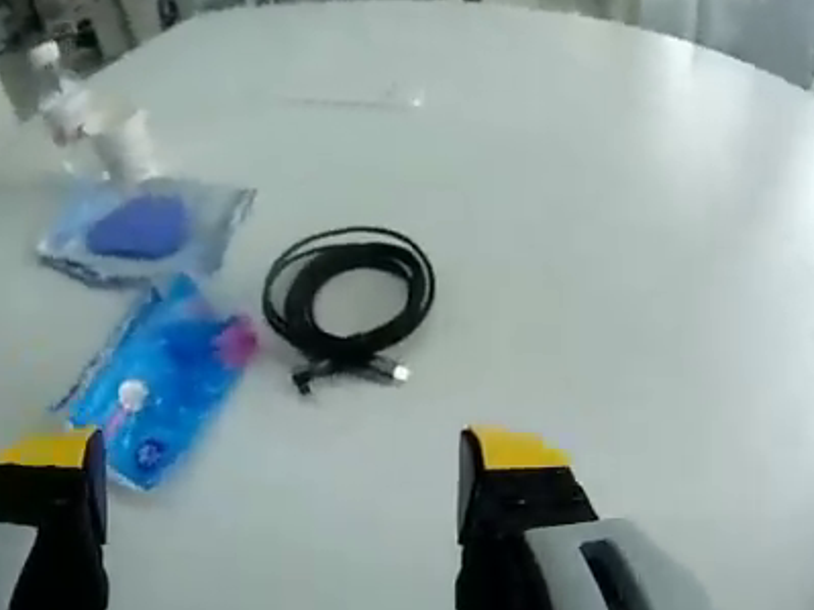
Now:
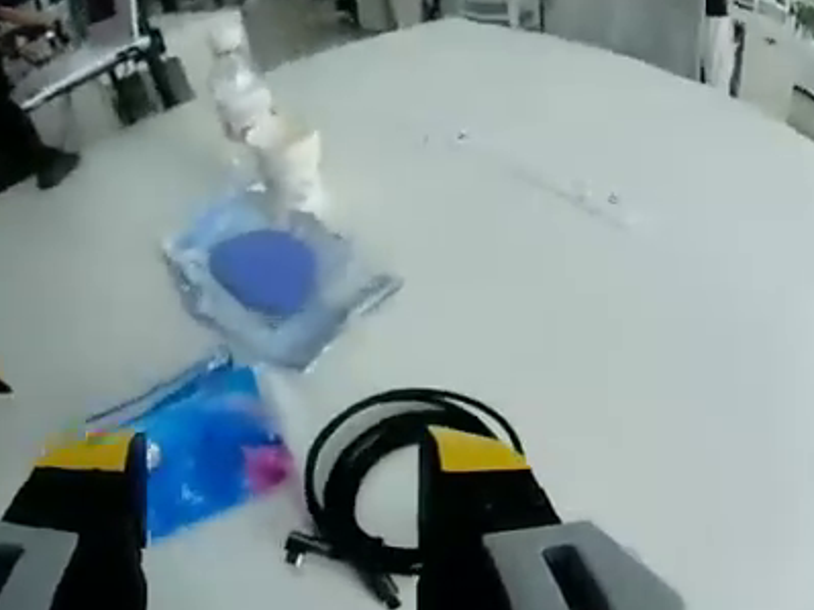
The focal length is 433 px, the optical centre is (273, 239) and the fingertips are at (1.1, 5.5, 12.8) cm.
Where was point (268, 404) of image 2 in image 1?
[210, 296]
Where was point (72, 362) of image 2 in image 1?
[0, 380]
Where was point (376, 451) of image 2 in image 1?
[311, 287]
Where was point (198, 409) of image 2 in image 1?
[156, 331]
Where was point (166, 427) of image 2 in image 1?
[137, 362]
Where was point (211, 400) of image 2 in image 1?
[162, 319]
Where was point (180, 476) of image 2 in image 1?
[170, 393]
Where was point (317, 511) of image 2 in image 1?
[294, 339]
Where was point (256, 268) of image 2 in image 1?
[134, 227]
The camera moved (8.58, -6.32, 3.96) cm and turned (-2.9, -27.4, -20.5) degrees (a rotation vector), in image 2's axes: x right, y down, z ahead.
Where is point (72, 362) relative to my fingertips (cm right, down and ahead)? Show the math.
In image 1: (0, 380)
Lens distortion: too large to triangulate
Depth by eye ≈ 32.2 cm
Right of the camera ≈ -16.8 cm
Down from the camera ≈ 10.2 cm
Offset = (right, down, depth) - fingertips = (-16.8, 10.2, 32.2) - (1.1, 5.5, 12.8) = (-17.9, 4.7, 19.4) cm
If I closed now, would that point be between the fingertips? no
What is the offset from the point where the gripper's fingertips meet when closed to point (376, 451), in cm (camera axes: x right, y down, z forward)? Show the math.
In image 1: (311, 287)
Lens distortion: too large to triangulate
Depth by eye ≈ 21.1 cm
Right of the camera ≈ 5.6 cm
Down from the camera ≈ 11.6 cm
Offset = (right, down, depth) - fingertips = (5.6, 11.6, 21.1) - (1.1, 5.5, 12.8) = (4.5, 6.1, 8.3) cm
If I closed now, would that point be between the fingertips? no
